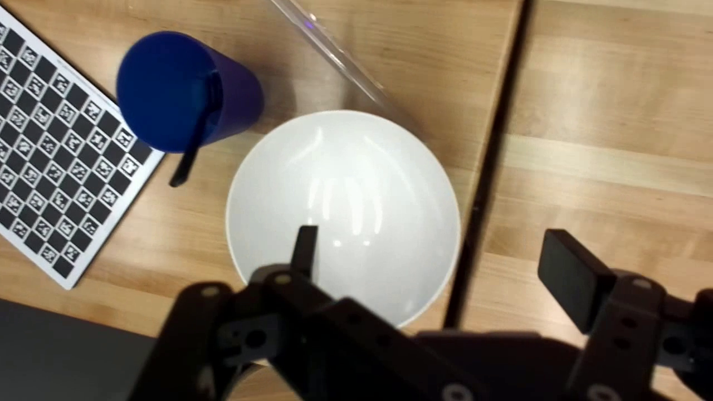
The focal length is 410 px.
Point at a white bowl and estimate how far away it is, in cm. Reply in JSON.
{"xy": [345, 211], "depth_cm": 35.5}
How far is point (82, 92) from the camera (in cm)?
39.0
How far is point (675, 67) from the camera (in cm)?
31.1
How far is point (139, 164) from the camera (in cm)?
39.2
